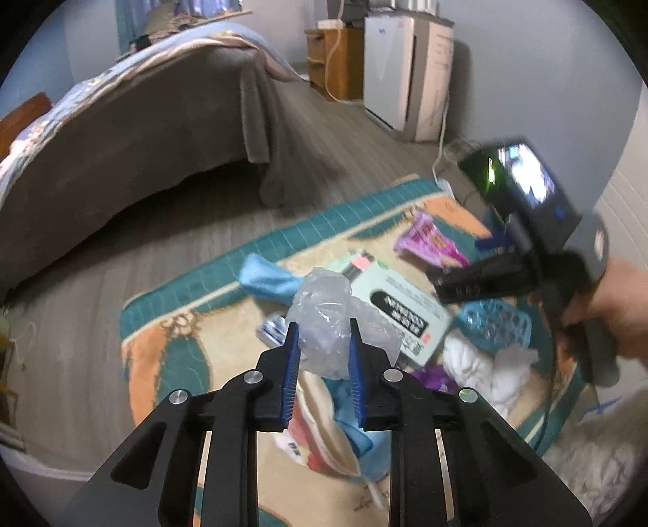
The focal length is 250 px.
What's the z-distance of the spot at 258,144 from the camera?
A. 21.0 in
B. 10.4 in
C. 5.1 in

A

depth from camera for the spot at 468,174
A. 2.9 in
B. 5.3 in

B

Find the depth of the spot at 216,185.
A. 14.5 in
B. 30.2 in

B

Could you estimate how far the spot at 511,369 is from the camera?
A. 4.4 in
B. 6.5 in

B

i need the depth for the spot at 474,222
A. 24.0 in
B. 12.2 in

B

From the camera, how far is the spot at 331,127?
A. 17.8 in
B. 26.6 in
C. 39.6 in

C

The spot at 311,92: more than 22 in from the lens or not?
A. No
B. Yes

B

